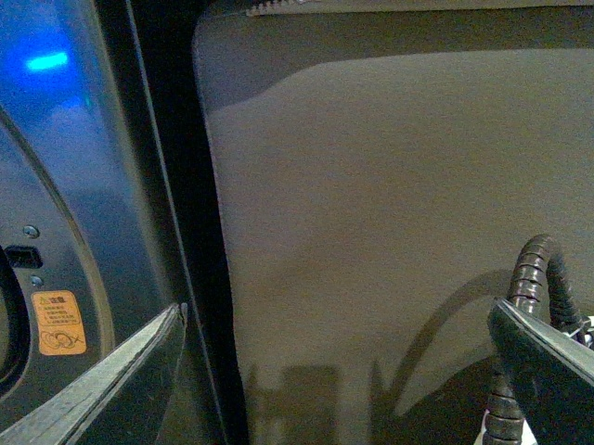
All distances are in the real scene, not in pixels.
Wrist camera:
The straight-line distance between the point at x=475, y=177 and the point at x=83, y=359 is 30.1 cm.
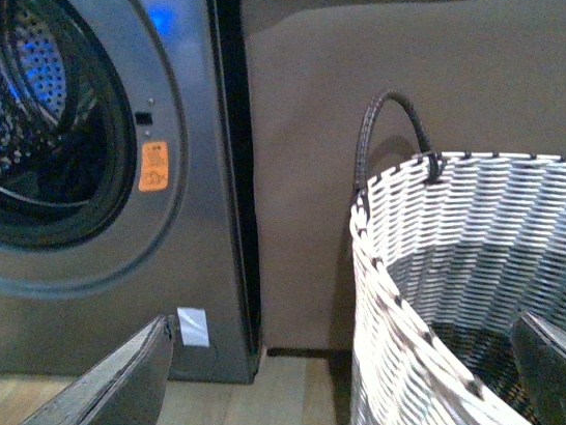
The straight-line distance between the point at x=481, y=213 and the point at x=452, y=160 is 8.2 cm.
